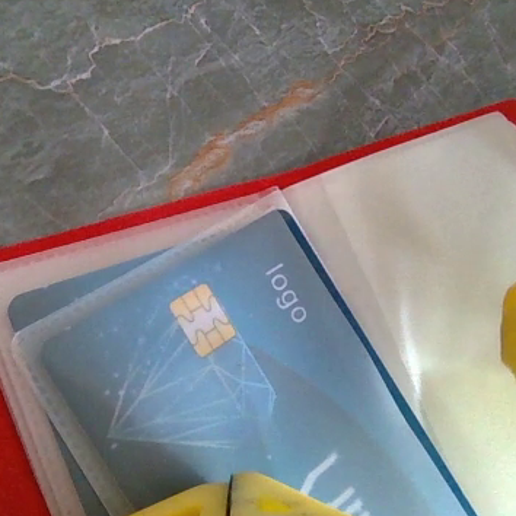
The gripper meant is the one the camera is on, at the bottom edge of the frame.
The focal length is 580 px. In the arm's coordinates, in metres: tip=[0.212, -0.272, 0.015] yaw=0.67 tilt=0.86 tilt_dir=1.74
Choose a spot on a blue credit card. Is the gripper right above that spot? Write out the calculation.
Blue credit card: at (231, 365)
Where the gripper would land: (207, 505)
Gap right in the picture ~ -0.001 m
Gap up in the picture ~ 0.023 m
Picture right, in the arm's axes = (cos(yaw), sin(yaw)) = (cos(0.67), sin(0.67)) = (0.784, 0.621)
Picture up, in the arm's axes = (-sin(yaw), cos(yaw)) = (-0.621, 0.784)
Move = gap right * picture right + gap up * picture up = -0.001 * (0.784, 0.621) + 0.023 * (-0.621, 0.784) = (-0.015, 0.017) m
Goal = tip + move = (0.212, -0.272) + (-0.015, 0.017) = (0.197, -0.255) m
Length of the move = sqrt((-0.015)**2 + 0.017**2) = 0.023 m
Lined up (within 0.02 m)? 0.023 >= 0.02, so no
